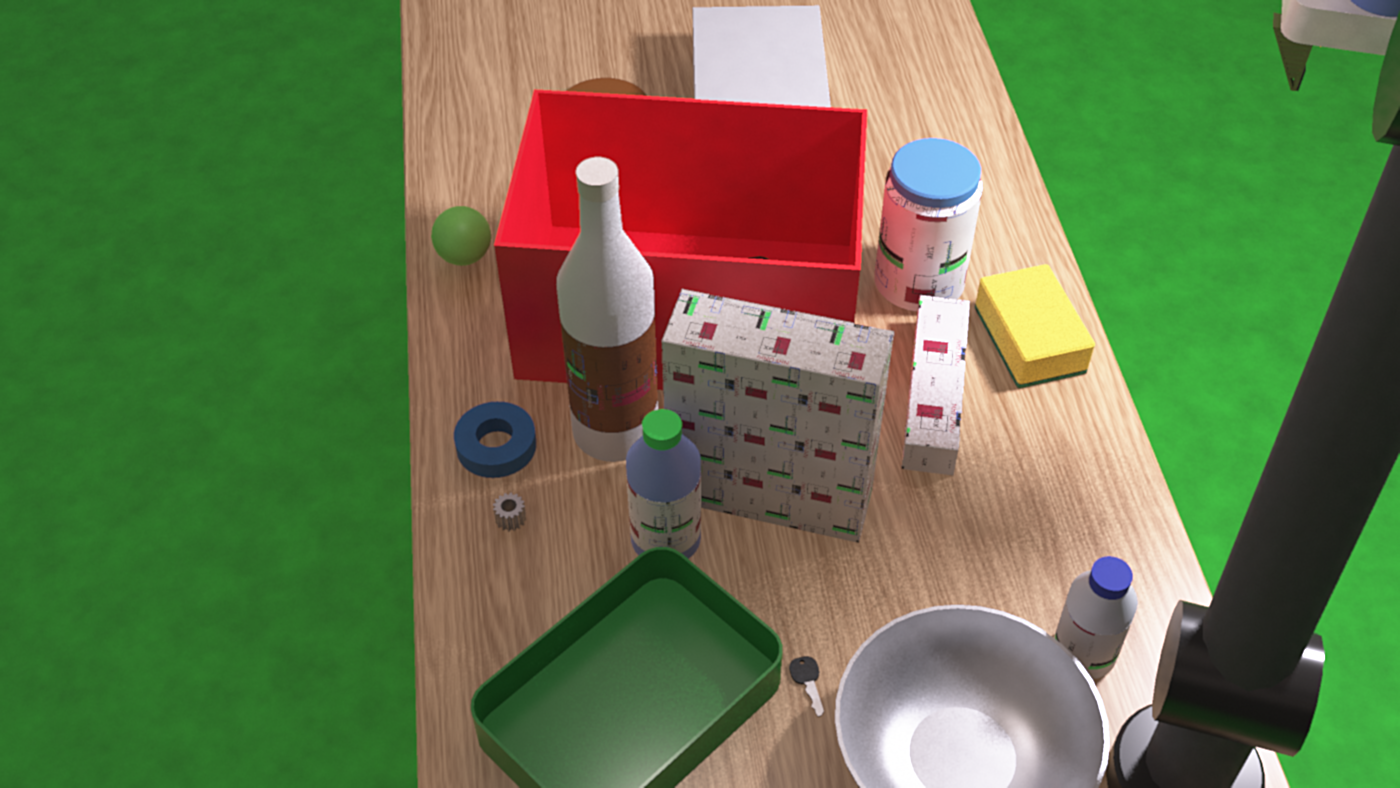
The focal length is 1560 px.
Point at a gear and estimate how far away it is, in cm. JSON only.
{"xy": [509, 512], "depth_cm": 129.5}
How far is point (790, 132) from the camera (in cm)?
141.5
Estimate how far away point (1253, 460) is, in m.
2.341
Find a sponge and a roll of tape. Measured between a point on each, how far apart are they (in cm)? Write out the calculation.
Sponge: at (1033, 326), depth: about 139.8 cm
Roll of tape: at (501, 455), depth: about 133.4 cm
Difference across the image: about 48.1 cm
Depth difference = 139.8 - 133.4 = 6.4 cm
Straight-line distance = sqrt(difference across the image^2 + depth difference^2) = sqrt(48.1^2 + 6.4^2) = 48.5 cm
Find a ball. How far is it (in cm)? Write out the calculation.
Pixel: (461, 235)
Edges: (461, 206), (461, 265)
Apparent size = 265 - 206 = 59 px
Physical size: about 5.5 cm
Depth = focal length * physical size / apparent size = 1560 * 5.5 / 59 = 145.4 cm
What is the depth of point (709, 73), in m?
1.591
